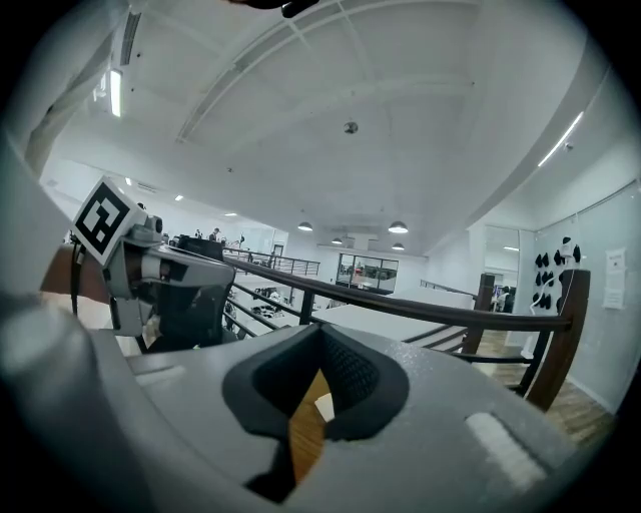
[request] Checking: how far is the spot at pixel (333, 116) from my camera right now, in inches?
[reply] approximately 79.7 inches
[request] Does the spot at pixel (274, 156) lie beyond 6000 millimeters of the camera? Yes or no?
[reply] no
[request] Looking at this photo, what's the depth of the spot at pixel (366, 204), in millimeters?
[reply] approximately 4483 millimeters
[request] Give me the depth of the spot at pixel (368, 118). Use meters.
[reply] approximately 1.940 meters
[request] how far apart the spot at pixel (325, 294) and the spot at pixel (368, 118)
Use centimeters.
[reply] approximately 278.7 centimeters
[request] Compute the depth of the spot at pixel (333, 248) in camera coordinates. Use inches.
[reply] approximately 269.2 inches
